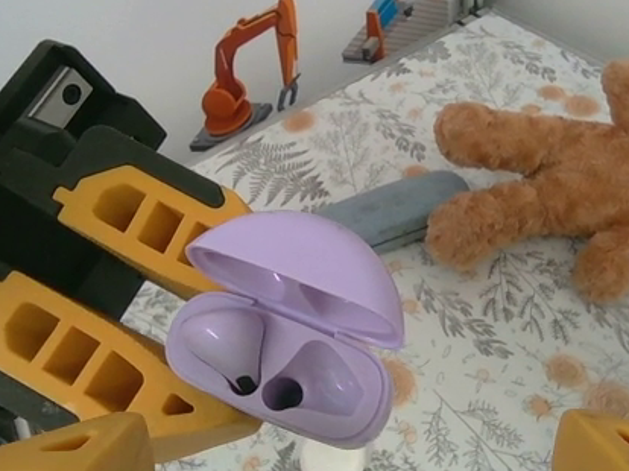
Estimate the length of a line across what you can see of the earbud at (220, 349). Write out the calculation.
Real span ≈ 1.4 cm
Edges: (187, 347), (258, 353)
Span in pixels = √((258 − 187)² + (353 − 347)²) = 71 px
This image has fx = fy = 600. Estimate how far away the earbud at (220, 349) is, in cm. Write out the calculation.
Distance from the camera = focal length × real span ÷ span in pixels = 600 × 1.4 ÷ 71 = 11.8 cm
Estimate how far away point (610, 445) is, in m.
0.08
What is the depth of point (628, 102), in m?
0.51
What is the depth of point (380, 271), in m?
0.11
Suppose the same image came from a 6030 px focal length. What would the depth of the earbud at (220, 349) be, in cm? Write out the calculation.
Distance from the camera = focal length × real span ÷ span in pixels = 6030 × 1.4 ÷ 71 = 118.9 cm
